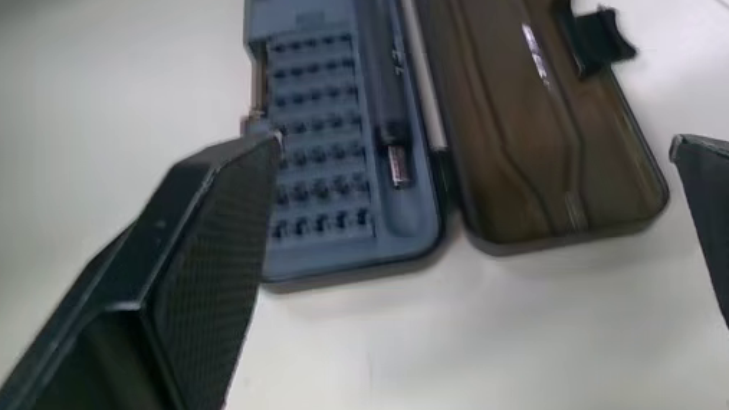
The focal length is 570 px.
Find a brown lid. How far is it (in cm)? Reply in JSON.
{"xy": [532, 72], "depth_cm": 27.6}
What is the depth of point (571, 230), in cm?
22.4
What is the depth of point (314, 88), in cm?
26.8
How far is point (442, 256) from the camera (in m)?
0.23
